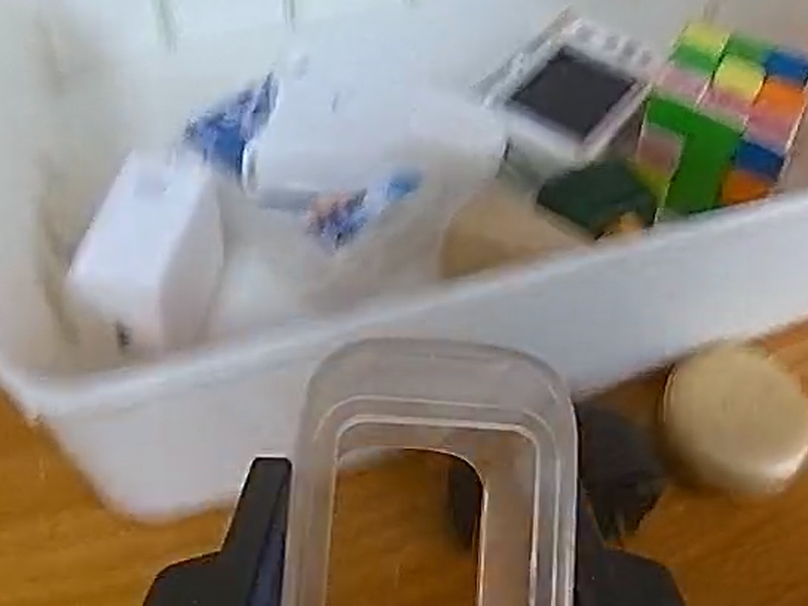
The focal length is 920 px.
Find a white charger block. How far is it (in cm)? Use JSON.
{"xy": [144, 272], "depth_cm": 25.4}
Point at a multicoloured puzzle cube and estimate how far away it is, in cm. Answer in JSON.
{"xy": [730, 98], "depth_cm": 31.4}
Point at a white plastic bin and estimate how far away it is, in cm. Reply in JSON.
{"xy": [135, 5], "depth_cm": 38.5}
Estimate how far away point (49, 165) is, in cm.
32.4
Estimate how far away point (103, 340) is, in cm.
26.9
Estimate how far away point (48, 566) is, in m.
0.249
